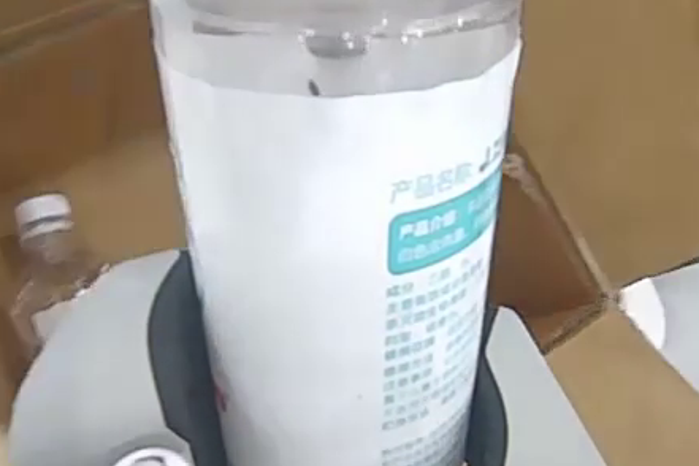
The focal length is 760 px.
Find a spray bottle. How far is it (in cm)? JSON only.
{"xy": [336, 46], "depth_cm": 7.2}
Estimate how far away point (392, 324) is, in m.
0.092
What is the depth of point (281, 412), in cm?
10.2
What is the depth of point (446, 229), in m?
0.087
